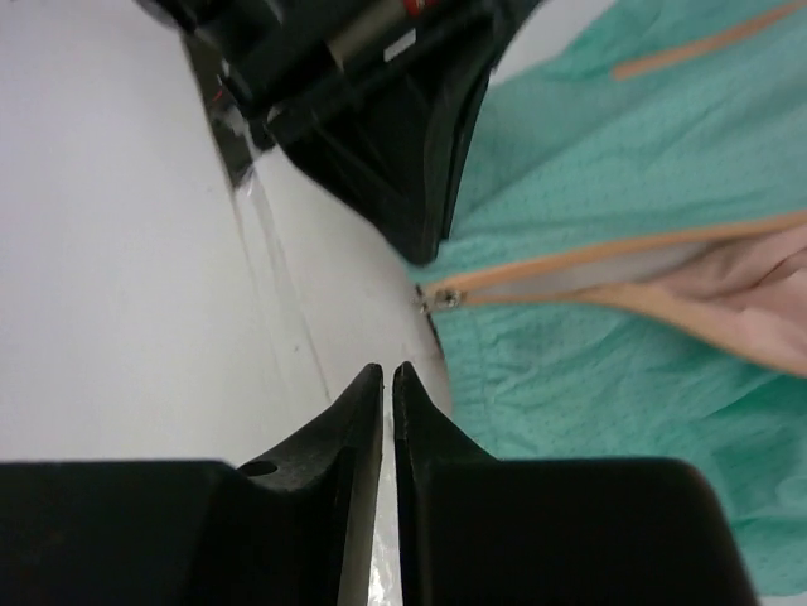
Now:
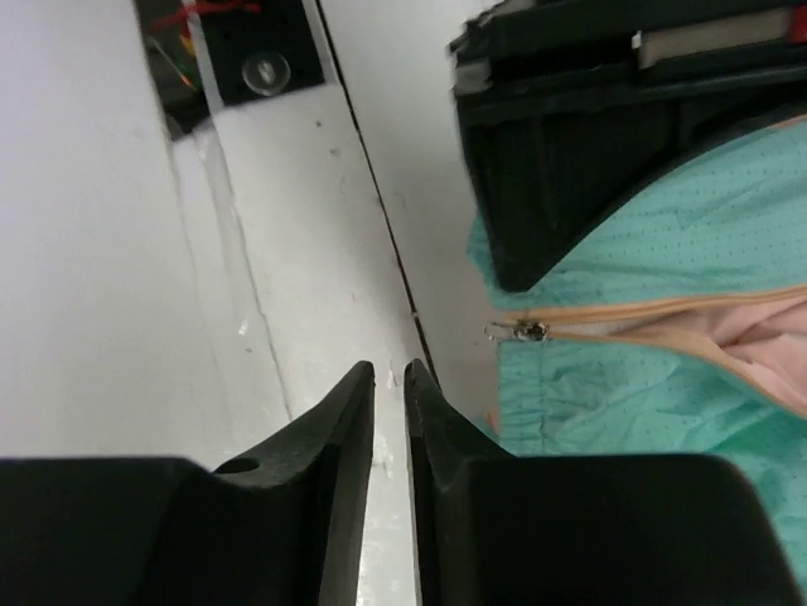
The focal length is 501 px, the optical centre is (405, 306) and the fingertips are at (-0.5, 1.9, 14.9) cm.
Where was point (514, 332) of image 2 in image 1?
[434, 303]
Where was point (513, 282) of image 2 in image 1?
[414, 257]
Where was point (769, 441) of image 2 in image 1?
[792, 396]
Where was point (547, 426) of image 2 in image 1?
[486, 390]
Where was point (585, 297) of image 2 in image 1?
[489, 260]
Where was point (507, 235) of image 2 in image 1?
[388, 218]
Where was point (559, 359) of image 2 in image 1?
[497, 324]
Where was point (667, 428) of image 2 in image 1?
[658, 388]
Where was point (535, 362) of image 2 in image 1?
[471, 330]
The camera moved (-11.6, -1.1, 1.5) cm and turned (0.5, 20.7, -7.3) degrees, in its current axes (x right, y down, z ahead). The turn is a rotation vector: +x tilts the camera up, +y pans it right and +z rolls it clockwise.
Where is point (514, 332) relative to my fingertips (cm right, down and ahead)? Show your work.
Match in image 1: (434, 303)
Lens distortion: small
Without the rotation = (434, 303) rotated by (-0.5, -20.7, 7.3) degrees = (249, 299)
Parallax in x = 249 - 514 = -265 px
Pixels from centre = 249 - 405 = -156 px
Depth = (focal length * move right - pixels from centre * move ahead) / parallax = (501 * (-11.6) - (-156) * 1.5) / (-265) = (-5811.6 - (-234)) / (-265) = -5577.6 / (-265) = 21.0 cm
Right of the camera = (x - centre x) * depth / focal length = (514 - 405) * 21.0 / 501 = 4.6 cm
Down from the camera = (y - centre y) * depth / focal length = (332 - 306) * 21.0 / 501 = 1.1 cm
From the fingertips = (right, down, depth) - fingertips = (4.6, 1.1, 21.0) - (-0.5, 1.9, 14.9) = (5.1, -0.8, 6.1) cm
Between the fingers? no
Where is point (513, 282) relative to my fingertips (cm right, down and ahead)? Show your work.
Match in image 1: (414, 257)
Lens distortion: small
Without the rotation = (414, 257) rotated by (-0.5, -20.7, 7.3) degrees = (233, 248)
Parallax in x = 233 - 513 = -280 px
Pixels from centre = 233 - 405 = -172 px
Depth = (focal length * move right - pixels from centre * move ahead) / parallax = (501 * (-11.6) - (-172) * 1.5) / (-280) = (-5811.6 - (-258)) / (-280) = -5553.6 / (-280) = 19.8 cm
Right of the camera = (x - centre x) * depth / focal length = (513 - 405) * 19.8 / 501 = 4.3 cm
Down from the camera = (y - centre y) * depth / focal length = (282 - 306) * 19.8 / 501 = -0.9 cm
From the fingertips = (right, down, depth) - fingertips = (4.3, -0.9, 19.8) - (-0.5, 1.9, 14.9) = (4.8, -2.8, 4.9) cm
Between the fingers? no
